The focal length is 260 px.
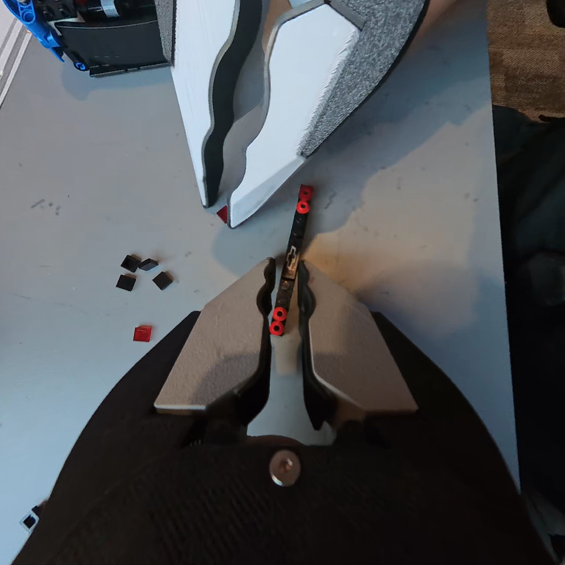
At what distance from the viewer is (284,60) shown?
90 mm

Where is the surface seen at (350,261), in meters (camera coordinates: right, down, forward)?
(0.041, -0.012, 0.155)

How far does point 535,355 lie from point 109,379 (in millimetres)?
247

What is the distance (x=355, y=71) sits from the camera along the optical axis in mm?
83

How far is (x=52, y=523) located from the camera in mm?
46

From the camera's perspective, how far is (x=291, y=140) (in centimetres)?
10.4

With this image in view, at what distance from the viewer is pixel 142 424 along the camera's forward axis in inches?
2.40

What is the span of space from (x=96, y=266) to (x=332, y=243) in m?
0.141

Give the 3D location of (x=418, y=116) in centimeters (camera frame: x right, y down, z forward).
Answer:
(8.9, -10.7, 16.8)

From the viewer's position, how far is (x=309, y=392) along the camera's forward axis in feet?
0.251

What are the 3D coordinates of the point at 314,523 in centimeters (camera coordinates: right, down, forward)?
(0.5, 4.0, 4.2)

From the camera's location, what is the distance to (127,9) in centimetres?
16.4

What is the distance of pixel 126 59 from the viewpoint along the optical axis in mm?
165

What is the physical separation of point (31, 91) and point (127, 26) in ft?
0.277

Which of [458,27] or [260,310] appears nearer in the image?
[260,310]

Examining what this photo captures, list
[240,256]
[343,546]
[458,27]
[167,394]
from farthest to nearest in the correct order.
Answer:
[458,27] > [240,256] > [167,394] > [343,546]

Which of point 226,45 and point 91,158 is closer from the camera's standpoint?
point 226,45

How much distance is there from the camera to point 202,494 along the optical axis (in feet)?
0.151

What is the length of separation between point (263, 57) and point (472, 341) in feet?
0.619

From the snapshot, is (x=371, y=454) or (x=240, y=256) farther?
(x=240, y=256)

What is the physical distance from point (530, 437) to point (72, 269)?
30.7 cm

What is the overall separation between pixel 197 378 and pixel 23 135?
0.208m

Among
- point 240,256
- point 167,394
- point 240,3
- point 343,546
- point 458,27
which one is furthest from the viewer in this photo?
point 458,27
